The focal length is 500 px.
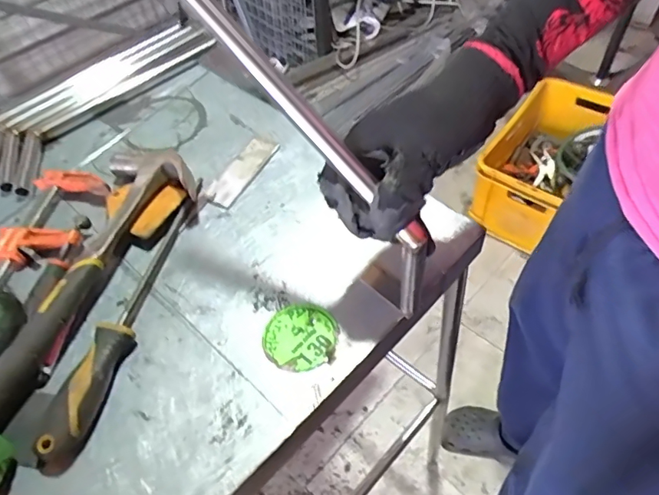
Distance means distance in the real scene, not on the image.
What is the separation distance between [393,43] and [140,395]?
2.340 metres

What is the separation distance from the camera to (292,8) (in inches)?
85.48

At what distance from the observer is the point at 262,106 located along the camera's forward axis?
0.645m

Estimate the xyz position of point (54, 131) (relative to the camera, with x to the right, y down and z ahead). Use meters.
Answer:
(-0.344, -0.145, 0.638)

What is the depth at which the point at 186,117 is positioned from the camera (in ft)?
2.144

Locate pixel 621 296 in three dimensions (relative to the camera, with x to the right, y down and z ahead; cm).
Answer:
(26.6, 4.5, 44.3)

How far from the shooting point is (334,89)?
7.312 feet

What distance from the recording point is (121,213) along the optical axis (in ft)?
1.646

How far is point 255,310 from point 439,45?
2.233m

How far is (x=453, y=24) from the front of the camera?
8.442 feet

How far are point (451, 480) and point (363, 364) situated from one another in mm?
878

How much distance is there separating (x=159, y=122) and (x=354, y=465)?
0.931m

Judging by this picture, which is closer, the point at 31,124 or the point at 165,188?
the point at 165,188

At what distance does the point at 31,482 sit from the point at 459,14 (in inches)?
108.46

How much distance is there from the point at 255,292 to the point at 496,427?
0.915 metres

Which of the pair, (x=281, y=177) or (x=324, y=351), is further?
(x=281, y=177)

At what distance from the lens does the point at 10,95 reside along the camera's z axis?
6.820ft

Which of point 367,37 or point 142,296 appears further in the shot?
point 367,37

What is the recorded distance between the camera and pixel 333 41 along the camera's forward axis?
2350mm

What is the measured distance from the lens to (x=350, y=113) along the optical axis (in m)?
2.078

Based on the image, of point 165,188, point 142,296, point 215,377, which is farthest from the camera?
point 165,188

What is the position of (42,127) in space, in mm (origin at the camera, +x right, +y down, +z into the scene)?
(-358, -149, 636)

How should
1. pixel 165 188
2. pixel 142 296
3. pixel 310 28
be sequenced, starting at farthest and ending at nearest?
pixel 310 28 → pixel 165 188 → pixel 142 296
